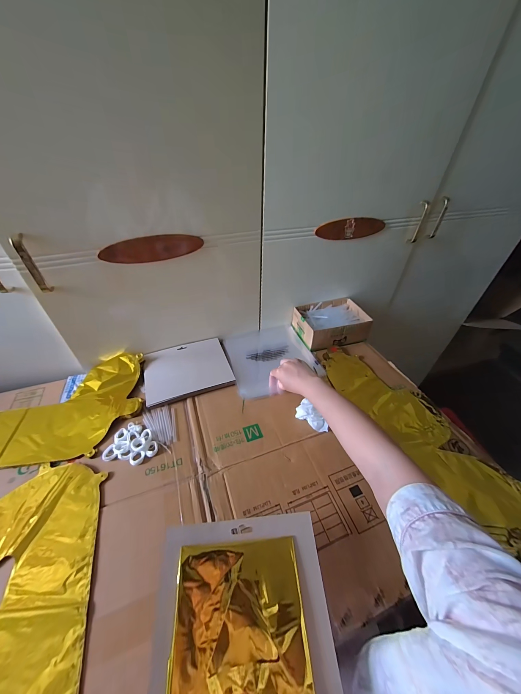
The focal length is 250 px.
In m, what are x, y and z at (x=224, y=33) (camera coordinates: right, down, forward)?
(-0.075, -0.650, 0.527)

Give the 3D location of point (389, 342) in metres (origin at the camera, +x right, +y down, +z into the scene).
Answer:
(0.659, -0.021, 1.299)

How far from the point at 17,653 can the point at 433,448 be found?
0.69m

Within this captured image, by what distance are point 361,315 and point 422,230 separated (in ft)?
0.92

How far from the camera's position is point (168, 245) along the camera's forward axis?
1.633 ft

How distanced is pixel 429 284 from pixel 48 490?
136.4 centimetres

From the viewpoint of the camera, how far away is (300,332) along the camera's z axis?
0.73m

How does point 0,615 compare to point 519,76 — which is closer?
point 0,615

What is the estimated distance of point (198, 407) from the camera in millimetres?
555

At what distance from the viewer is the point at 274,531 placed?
34.3 cm

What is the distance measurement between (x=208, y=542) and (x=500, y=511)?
1.568 feet

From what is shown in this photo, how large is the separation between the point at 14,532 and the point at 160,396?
0.29 metres

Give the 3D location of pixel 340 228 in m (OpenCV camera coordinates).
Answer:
(0.195, -0.289, 0.617)

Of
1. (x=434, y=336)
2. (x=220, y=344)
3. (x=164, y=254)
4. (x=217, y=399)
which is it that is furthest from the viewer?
(x=434, y=336)

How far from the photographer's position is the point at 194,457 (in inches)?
18.64

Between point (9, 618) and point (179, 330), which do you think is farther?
point (179, 330)

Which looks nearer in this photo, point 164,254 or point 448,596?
point 448,596

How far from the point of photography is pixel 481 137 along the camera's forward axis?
3.125 feet

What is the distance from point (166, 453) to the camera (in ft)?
1.57

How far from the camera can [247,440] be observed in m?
0.50

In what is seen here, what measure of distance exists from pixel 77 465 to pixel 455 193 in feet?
5.16

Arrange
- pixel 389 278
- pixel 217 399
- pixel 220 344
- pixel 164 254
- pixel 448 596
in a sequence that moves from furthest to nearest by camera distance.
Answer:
pixel 389 278
pixel 220 344
pixel 217 399
pixel 164 254
pixel 448 596

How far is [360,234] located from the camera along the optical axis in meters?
0.66
